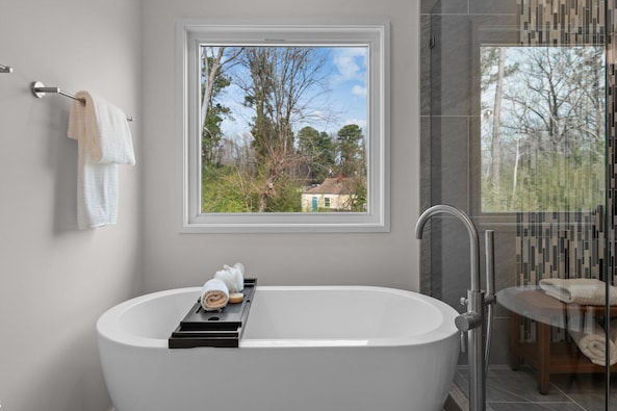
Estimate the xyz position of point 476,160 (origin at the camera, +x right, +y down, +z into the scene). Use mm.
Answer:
(760, -204, 1837)

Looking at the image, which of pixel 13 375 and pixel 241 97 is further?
pixel 241 97

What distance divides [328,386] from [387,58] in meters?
1.82

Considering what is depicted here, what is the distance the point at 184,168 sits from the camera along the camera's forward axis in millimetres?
2379

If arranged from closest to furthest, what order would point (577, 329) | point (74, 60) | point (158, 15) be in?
point (577, 329) < point (74, 60) < point (158, 15)

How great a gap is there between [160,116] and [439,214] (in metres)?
1.70

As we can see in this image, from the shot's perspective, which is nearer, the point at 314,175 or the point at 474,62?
the point at 474,62

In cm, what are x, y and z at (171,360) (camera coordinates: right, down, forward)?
(-47, 53, 137)

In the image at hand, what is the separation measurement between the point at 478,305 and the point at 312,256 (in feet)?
3.93

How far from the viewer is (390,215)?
240cm

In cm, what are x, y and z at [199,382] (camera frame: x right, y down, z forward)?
(-38, 61, 138)

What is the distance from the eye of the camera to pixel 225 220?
8.13ft

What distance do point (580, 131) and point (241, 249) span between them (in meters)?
1.74

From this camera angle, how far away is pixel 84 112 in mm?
1521

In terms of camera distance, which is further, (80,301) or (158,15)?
(158,15)

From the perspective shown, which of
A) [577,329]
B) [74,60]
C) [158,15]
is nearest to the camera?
[577,329]

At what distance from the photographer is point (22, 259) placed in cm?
130

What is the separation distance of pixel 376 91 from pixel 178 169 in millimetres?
1290

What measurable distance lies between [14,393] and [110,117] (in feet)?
3.42

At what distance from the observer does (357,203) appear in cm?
253

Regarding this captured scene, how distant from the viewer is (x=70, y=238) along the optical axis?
1.57 m

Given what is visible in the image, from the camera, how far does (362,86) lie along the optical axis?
2.52m

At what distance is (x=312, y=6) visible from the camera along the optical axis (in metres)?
2.35
